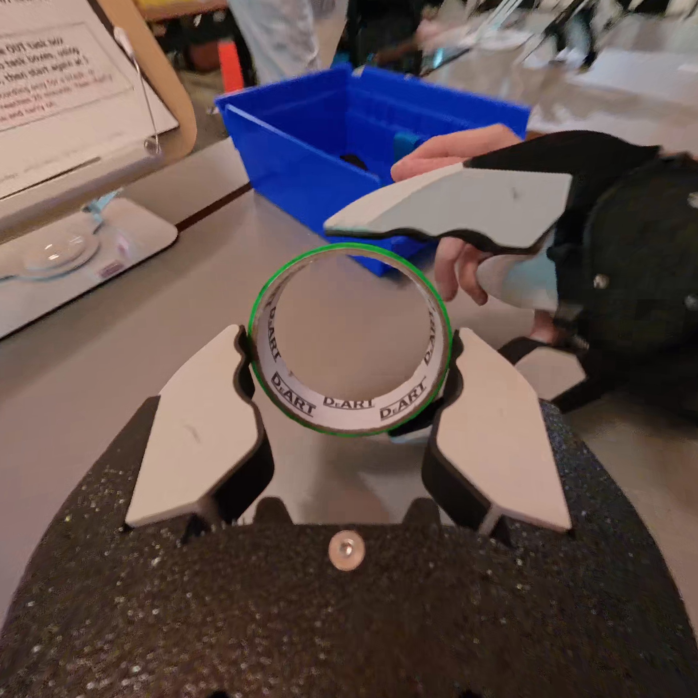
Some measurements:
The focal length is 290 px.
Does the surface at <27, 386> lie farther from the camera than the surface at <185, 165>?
No.
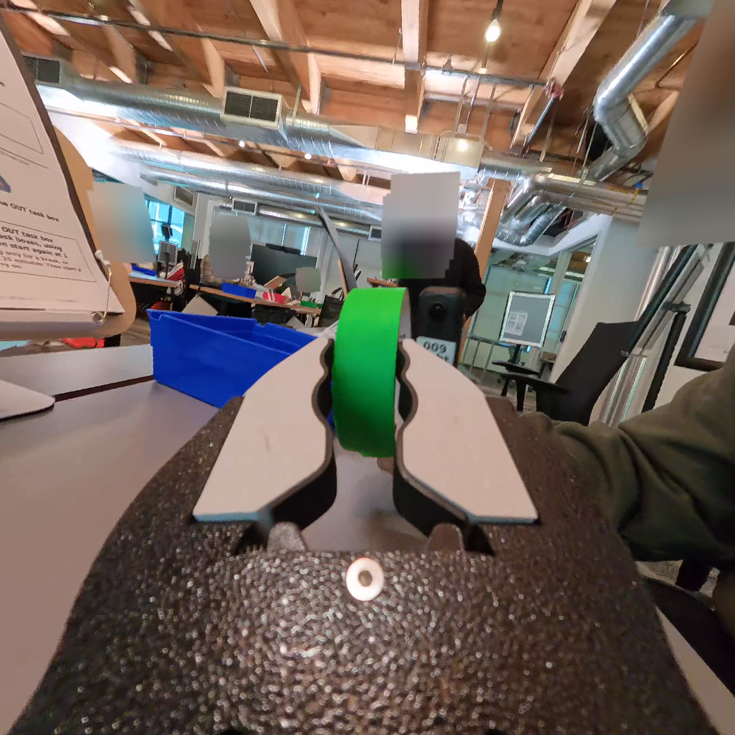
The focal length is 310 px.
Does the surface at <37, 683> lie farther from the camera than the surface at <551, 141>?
No.
